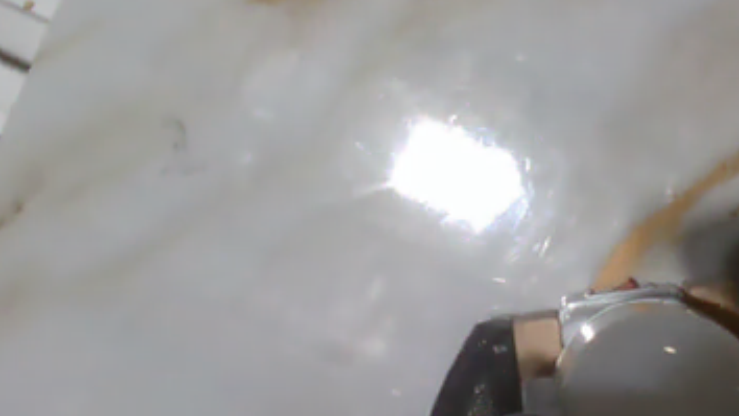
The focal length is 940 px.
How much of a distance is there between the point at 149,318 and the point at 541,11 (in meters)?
0.172

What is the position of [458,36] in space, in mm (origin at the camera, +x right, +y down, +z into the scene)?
(30, -59, 323)

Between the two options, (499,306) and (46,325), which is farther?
(46,325)

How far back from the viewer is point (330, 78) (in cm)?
33.1

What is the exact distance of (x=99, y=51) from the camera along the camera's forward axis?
346 mm

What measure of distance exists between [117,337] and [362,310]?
8.5cm

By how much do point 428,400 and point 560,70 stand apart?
0.121 metres

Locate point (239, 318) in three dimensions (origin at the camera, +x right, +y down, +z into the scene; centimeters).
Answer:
(-4.4, 3.8, 33.6)

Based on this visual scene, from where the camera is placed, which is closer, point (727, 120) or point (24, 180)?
point (727, 120)

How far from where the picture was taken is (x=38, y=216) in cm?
34.9

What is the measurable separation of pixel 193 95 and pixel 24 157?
2.50 inches

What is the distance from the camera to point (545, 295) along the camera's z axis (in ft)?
1.041

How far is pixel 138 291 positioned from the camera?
34.3 cm

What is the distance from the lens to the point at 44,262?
349mm

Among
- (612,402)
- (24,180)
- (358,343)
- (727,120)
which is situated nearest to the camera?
(612,402)

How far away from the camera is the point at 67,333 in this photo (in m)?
0.347

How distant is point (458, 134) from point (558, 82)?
1.53 inches

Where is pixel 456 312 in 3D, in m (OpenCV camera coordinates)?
(0.030, 0.036, 0.323)

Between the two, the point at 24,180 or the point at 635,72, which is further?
the point at 24,180

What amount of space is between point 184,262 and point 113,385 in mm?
49

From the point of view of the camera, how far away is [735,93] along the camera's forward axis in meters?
0.306

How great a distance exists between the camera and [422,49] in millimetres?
325

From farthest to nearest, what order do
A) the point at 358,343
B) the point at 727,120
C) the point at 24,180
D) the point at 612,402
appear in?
the point at 24,180
the point at 358,343
the point at 727,120
the point at 612,402
